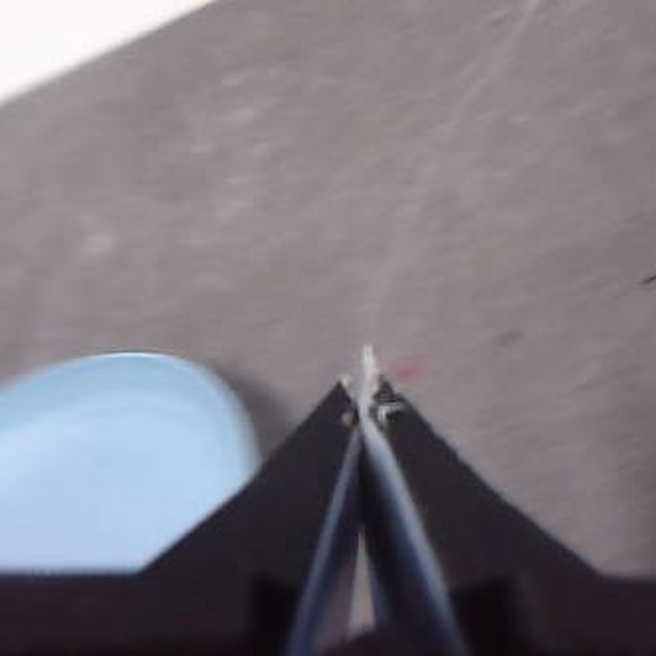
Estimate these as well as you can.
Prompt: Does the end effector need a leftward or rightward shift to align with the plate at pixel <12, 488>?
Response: left

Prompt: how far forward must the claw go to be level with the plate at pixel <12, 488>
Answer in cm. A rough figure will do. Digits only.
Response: 17

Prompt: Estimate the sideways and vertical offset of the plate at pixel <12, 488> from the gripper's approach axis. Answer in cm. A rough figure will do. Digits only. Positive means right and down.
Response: (-13, 14)

